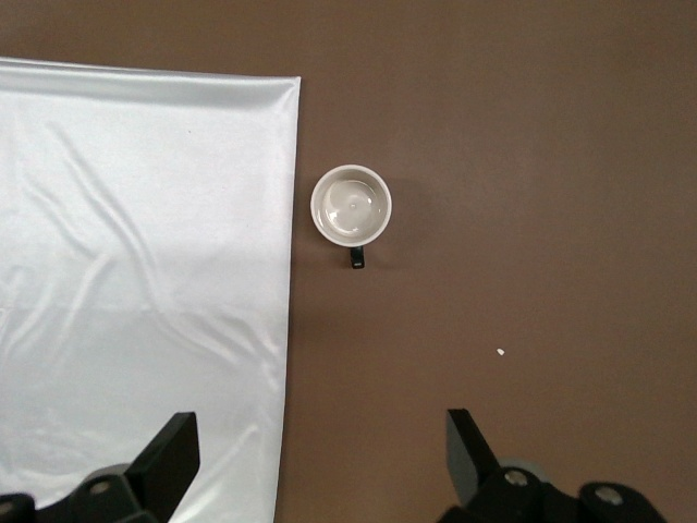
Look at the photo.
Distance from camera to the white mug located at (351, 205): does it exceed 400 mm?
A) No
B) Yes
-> B
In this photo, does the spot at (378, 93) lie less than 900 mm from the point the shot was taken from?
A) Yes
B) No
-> A
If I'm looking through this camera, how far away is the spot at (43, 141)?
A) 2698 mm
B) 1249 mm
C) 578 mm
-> C
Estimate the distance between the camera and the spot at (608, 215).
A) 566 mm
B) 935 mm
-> A
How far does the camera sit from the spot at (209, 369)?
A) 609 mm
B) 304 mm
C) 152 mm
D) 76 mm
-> A
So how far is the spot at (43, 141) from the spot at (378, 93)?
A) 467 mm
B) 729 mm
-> A
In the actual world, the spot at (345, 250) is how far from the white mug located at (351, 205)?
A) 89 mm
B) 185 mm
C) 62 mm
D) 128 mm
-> C
